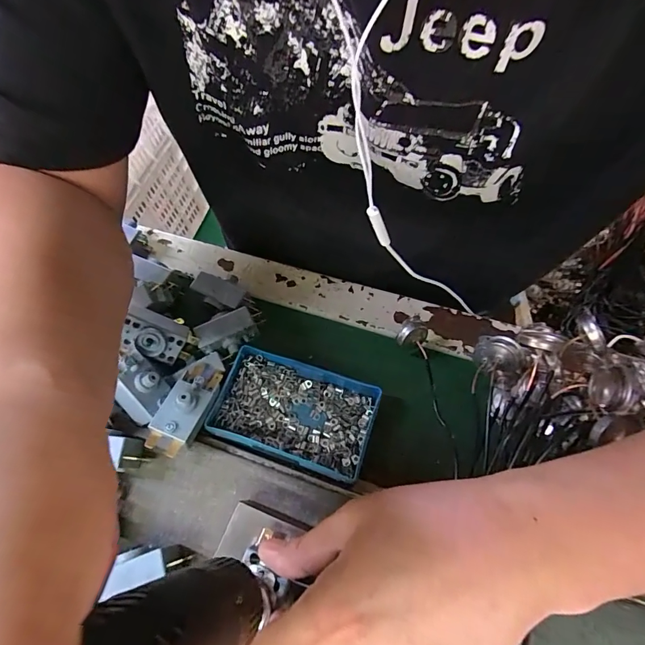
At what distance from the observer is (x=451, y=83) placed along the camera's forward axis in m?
0.194

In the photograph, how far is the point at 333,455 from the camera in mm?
294

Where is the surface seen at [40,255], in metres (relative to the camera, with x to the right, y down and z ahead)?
(-0.117, -0.028, 0.168)

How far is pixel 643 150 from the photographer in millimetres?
192

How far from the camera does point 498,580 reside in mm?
149

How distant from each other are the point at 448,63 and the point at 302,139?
0.103 m

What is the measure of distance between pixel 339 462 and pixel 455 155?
21.2cm

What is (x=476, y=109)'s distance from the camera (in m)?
0.204

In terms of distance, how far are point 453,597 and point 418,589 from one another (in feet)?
0.042

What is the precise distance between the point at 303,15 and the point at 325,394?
0.238 meters

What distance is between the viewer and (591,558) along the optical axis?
14.8cm

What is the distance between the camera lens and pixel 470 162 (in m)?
0.231

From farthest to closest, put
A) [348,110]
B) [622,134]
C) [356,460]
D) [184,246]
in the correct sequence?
[184,246]
[356,460]
[348,110]
[622,134]

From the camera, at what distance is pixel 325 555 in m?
0.189

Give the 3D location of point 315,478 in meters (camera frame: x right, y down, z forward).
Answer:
(-0.004, 0.107, 0.279)

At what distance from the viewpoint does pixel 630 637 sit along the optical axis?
0.228m

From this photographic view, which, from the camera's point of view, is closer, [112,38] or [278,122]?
[112,38]

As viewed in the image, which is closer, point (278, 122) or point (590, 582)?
point (590, 582)

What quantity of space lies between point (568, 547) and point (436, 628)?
2.23 inches

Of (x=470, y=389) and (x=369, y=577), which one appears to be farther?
(x=470, y=389)

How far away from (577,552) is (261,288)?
0.924ft

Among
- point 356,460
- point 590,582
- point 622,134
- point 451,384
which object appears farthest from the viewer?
point 451,384

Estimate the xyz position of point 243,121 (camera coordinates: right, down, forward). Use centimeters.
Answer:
(-4.7, -12.0, 24.3)
